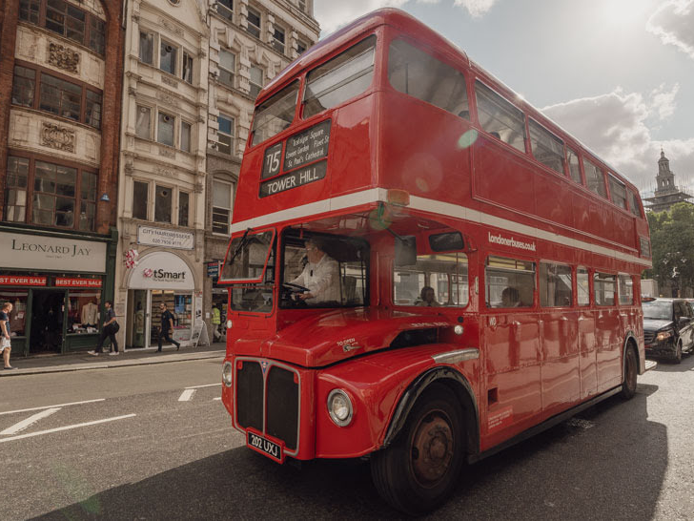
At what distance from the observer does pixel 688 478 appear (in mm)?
4128

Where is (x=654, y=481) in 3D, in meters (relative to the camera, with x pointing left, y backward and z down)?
(-2.91, -4.05, 2.09)

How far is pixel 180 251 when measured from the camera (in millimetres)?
18195

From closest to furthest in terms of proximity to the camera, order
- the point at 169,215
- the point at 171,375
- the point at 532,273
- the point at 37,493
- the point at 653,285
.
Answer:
the point at 37,493, the point at 532,273, the point at 171,375, the point at 653,285, the point at 169,215

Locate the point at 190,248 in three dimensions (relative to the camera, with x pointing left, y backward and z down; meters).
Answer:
(6.99, -18.55, -0.53)

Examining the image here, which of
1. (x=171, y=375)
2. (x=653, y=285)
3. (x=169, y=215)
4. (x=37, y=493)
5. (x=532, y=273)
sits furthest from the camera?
(x=169, y=215)

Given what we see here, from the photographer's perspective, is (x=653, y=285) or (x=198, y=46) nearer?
(x=653, y=285)

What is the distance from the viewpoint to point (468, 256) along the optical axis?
166 inches

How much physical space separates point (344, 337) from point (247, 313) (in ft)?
4.05

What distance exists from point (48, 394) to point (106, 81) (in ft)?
44.2

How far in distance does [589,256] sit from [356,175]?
15.4 feet

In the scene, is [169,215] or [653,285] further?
[169,215]

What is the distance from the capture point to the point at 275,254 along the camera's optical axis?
400 centimetres

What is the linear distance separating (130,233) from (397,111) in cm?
1590

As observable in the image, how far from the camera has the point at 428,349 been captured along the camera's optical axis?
12.5 feet

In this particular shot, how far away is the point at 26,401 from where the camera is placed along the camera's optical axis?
731 cm

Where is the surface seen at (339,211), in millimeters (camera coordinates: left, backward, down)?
(63, -3578, -419)

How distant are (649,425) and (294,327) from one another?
5.41 meters

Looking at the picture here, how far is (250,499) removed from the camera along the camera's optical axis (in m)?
3.46

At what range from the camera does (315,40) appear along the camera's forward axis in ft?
87.2

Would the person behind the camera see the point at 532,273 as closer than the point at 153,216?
Yes

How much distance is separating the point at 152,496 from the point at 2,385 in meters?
8.11

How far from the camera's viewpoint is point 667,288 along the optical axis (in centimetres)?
6488
